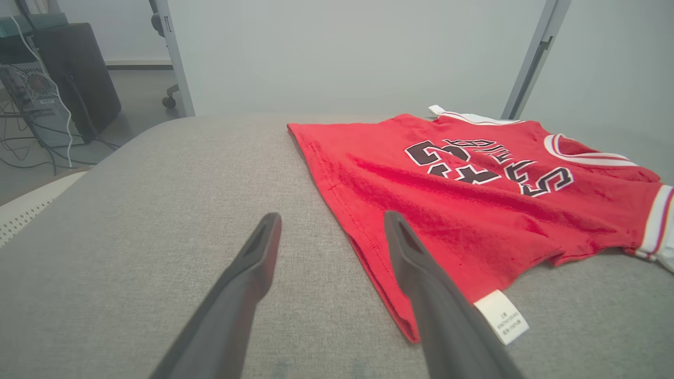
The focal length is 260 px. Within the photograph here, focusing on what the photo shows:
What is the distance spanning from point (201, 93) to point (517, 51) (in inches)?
35.74

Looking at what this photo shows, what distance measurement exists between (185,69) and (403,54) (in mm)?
597

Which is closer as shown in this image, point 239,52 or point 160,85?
point 239,52

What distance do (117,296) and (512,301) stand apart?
0.294 m

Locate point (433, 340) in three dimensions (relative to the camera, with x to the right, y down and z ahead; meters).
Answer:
(0.024, 0.035, 0.064)

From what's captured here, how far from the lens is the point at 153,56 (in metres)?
2.443

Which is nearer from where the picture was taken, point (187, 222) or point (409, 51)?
point (187, 222)

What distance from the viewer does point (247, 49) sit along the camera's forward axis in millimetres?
674

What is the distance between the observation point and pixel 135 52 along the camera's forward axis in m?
2.411

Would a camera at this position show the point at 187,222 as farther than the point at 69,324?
Yes

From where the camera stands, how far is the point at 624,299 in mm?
197

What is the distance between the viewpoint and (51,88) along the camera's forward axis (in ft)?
3.157

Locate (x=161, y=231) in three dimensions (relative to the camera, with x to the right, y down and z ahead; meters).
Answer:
(-0.155, 0.027, 0.227)

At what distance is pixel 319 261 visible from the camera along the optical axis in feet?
0.684

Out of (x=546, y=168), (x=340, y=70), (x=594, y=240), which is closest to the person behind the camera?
(x=594, y=240)

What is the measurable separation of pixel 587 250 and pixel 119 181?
0.482 meters

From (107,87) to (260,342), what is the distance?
184.6cm

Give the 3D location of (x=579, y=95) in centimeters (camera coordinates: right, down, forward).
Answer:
(78.0, -34.2, 79.7)

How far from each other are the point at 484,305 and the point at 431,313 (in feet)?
0.505

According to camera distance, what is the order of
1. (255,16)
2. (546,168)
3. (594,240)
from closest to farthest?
(594,240)
(546,168)
(255,16)

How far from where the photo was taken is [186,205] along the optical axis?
0.836 feet

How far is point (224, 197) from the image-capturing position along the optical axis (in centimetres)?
26.2

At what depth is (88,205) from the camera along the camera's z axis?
0.856ft
